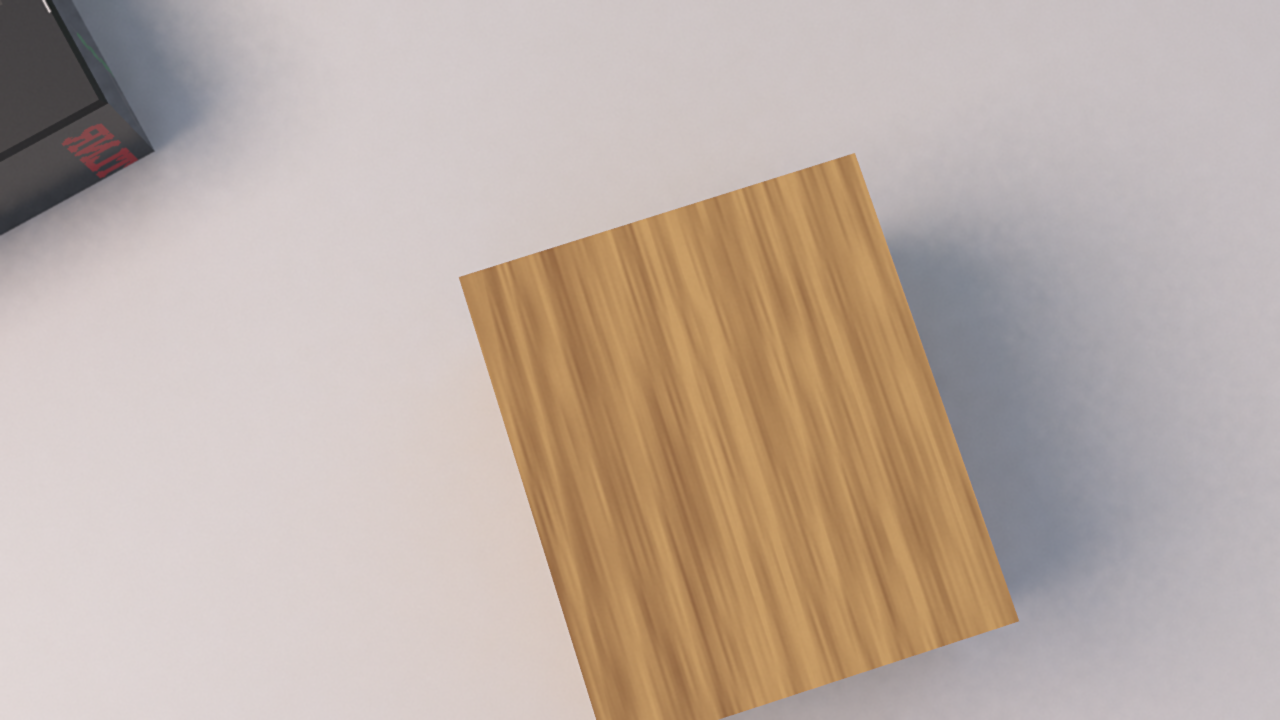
Is the separation between the surface at 854,338 and the camera under 40 centimeters?
Answer: Yes
What's the distance to the block at 736,450 from the camera position?
Answer: 21.8 centimeters
Is the surface at 716,639 nearer than 10 centimeters to the camera or not?
Answer: No
camera to the surface at 368,326 distance pls
Answer: 26.7 centimeters
From the viewpoint of this shot, is the surface at 693,659 under 49 centimeters away?
Answer: Yes
Say which is nearer to the lens: the surface at 787,159 or the surface at 700,621.
Answer: The surface at 700,621
How far back from the lens is the surface at 149,412?
Answer: 26.5 centimeters
